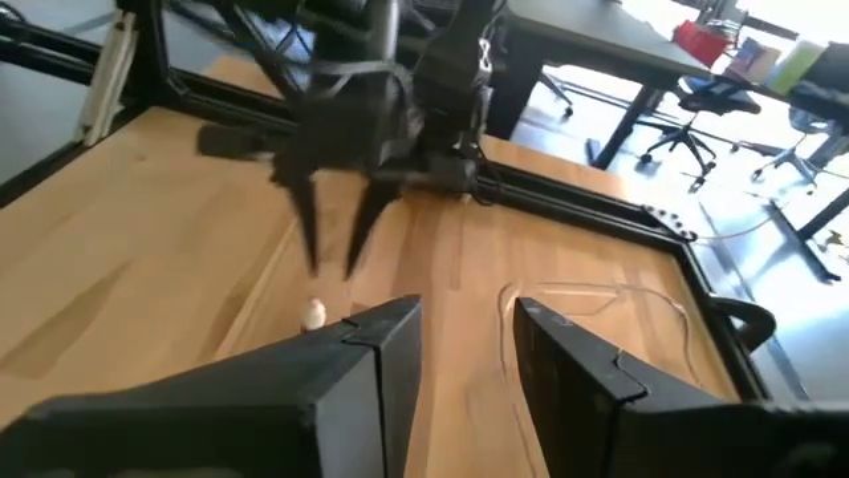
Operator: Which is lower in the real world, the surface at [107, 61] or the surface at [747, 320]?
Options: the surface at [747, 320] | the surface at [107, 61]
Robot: the surface at [747, 320]
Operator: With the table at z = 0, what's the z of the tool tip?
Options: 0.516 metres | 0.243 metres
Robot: 0.243 metres
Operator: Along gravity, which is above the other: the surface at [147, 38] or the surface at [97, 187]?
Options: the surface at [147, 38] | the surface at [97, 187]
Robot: the surface at [147, 38]
